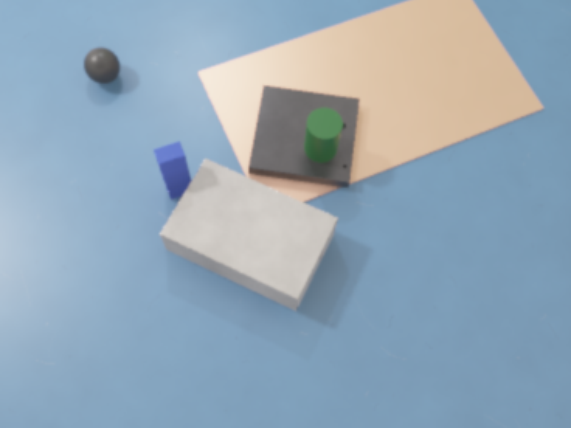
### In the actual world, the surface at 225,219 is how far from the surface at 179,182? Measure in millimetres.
74

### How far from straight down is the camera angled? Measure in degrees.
24

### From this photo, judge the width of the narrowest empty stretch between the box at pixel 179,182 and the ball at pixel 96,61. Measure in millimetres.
150

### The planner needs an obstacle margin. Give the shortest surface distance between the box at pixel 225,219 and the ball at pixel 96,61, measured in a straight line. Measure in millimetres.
170

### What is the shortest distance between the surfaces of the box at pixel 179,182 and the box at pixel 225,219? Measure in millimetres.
6

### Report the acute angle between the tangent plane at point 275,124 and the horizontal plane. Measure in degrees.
0

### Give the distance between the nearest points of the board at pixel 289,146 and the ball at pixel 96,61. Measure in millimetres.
175

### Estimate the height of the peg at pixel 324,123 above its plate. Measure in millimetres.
54

